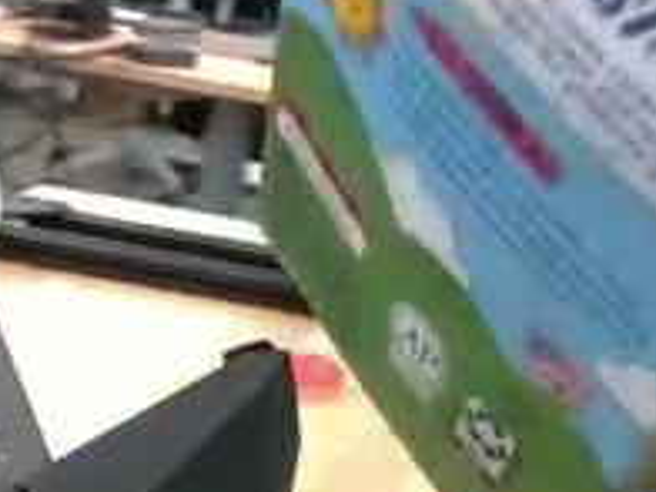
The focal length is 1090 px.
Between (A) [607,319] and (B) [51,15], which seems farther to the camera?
(B) [51,15]

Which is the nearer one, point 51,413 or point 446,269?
point 446,269

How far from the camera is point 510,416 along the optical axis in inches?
4.62

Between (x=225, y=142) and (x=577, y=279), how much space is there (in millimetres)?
2329

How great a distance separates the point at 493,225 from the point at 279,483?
32 millimetres

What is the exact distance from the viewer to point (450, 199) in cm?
11.3

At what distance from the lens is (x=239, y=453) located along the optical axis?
92 mm

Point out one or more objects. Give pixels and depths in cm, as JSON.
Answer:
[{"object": "box", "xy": [647, 58], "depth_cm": 8.5}]

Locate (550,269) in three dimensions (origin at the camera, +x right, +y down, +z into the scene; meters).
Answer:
(0.022, 0.002, 0.103)

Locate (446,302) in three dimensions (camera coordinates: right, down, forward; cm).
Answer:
(1.3, 0.6, 12.0)

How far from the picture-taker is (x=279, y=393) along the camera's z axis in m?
0.10

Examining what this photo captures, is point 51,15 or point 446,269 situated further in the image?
point 51,15

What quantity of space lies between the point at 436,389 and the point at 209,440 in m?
0.05

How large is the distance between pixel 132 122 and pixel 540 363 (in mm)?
3649

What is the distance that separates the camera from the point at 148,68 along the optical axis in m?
2.00

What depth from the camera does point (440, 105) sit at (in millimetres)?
109

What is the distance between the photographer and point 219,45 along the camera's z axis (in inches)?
87.63

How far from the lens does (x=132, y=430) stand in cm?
9.0
